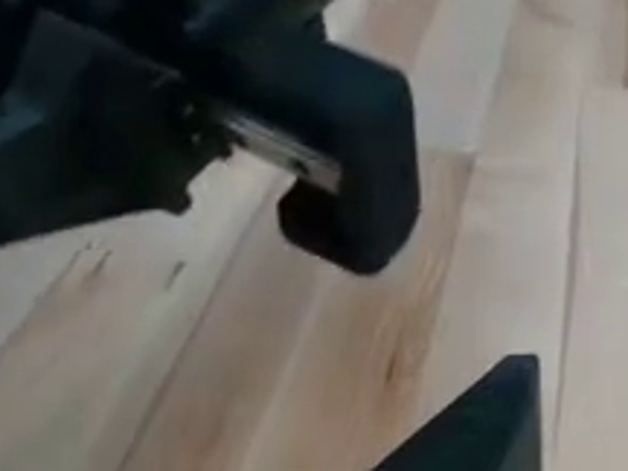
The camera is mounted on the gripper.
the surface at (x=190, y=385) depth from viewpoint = 31 centimetres
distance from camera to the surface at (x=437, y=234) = 36 centimetres
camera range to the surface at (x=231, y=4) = 26 centimetres
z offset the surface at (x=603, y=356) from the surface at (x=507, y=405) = 22 centimetres
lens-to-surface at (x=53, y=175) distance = 25 centimetres
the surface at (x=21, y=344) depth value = 33 centimetres
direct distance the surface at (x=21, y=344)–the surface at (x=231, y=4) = 14 centimetres
